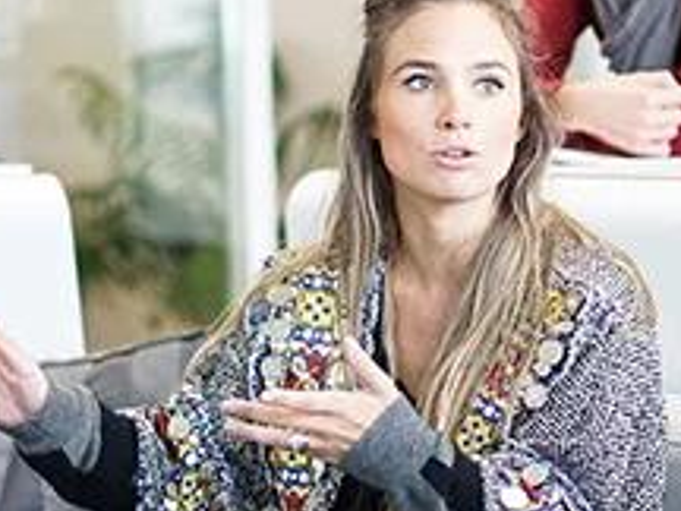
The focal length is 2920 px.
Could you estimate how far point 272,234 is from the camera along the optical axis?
583 cm

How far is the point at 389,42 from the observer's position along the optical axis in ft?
9.39

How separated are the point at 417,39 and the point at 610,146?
0.64 metres

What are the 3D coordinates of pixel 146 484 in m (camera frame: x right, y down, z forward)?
(-0.19, 0.22, 2.83)

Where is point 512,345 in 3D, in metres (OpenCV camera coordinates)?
(0.16, 0.08, 2.71)

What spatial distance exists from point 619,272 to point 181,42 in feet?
10.0

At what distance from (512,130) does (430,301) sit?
18cm

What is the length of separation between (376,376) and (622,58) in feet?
4.35

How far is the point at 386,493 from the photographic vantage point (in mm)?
2604

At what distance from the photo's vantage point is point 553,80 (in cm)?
364

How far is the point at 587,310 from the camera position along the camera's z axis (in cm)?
270

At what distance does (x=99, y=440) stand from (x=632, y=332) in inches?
20.4

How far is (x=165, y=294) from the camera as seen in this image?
573cm

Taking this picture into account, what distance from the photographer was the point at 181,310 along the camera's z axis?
5.74 m

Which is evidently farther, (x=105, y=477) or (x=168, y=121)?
(x=168, y=121)

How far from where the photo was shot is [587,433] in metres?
2.64

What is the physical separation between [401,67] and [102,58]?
2835 mm

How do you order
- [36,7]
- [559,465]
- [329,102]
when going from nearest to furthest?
[559,465]
[36,7]
[329,102]

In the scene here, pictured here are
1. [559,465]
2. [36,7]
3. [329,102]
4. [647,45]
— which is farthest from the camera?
[329,102]

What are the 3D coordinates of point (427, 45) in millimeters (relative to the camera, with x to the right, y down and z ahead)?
(84, -203, 2830)

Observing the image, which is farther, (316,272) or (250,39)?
(250,39)

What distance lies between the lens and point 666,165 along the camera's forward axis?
3209 millimetres

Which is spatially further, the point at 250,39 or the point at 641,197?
the point at 250,39
